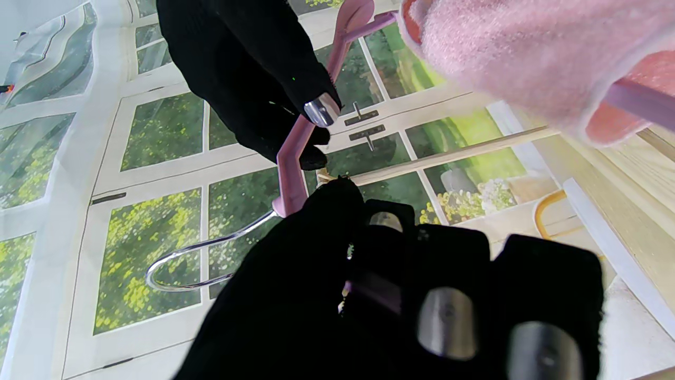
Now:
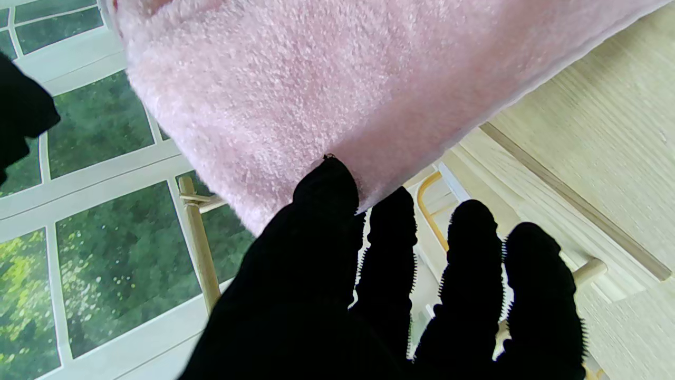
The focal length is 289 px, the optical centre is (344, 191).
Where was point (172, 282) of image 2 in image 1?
hidden
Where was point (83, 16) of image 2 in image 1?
hidden
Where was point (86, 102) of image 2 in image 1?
hidden
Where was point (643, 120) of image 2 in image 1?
out of view
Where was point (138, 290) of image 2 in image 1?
hidden
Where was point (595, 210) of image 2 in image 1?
out of view
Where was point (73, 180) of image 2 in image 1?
[225, 152]
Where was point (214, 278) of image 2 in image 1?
hidden
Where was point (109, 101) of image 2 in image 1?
hidden
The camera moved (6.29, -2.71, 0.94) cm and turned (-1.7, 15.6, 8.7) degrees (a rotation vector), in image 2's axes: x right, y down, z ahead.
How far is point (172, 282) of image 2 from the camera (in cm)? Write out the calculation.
In image 1: hidden, so can't triangulate
Estimated depth ≈ 42.3 cm
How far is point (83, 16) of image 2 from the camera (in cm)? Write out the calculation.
In image 1: hidden, so can't triangulate
Estimated depth ≈ 65.6 cm
